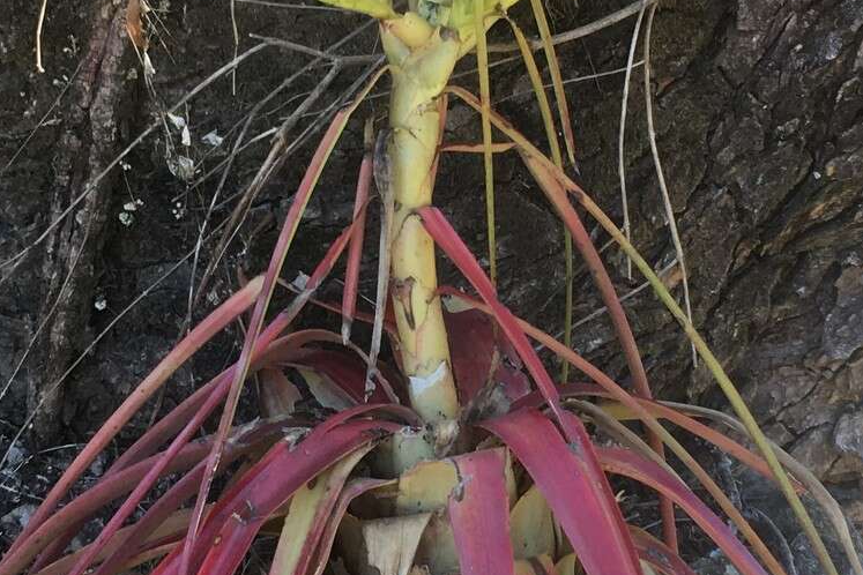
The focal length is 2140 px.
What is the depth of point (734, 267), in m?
1.16
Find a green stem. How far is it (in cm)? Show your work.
Pixel: (411, 231)
Edge pixels: (416, 51), (434, 434)
Size in pixels = sqrt((434 - 416)**2 + (434 - 51)**2) = 383 px
True size ~ 17.4 cm
Depth = focal length * true size / size in pixels = 2140 * 17.4 / 383 = 97.2 cm
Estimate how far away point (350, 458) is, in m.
0.97
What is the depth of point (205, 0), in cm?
117.5
